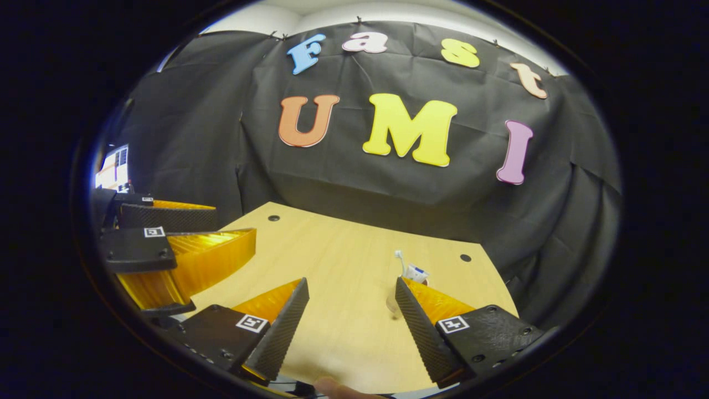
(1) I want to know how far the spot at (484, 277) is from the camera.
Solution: 47.0 centimeters
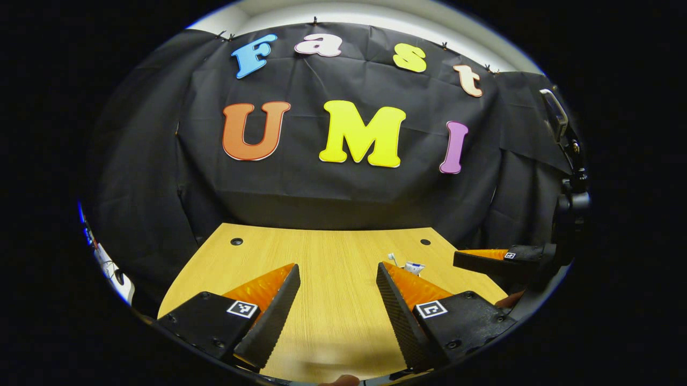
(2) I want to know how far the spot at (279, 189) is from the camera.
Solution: 59.4 centimeters
